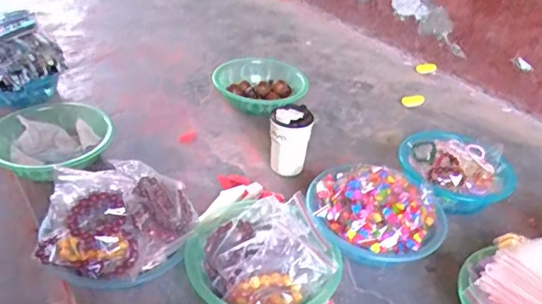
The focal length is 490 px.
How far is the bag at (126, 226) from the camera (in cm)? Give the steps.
Edge pixels: (43, 220), (196, 220)
Actual span: about 23.9 cm
Span in the image = 196 - 43 = 153 px
Distance = focal length * actual span / span in the image = 490 * 23.9 / 153 = 76.5 cm
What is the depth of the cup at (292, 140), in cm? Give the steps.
Edge pixels: (291, 104), (291, 176)
Actual span: about 15.0 cm
Span in the image = 176 - 104 = 72 px
Distance = focal length * actual span / span in the image = 490 * 15.0 / 72 = 102.1 cm
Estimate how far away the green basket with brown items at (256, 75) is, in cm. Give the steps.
Edge pixels: (212, 83), (309, 83)
Actual span: about 25.3 cm
Span in the image = 309 - 212 = 97 px
Distance = focal length * actual span / span in the image = 490 * 25.3 / 97 = 127.8 cm
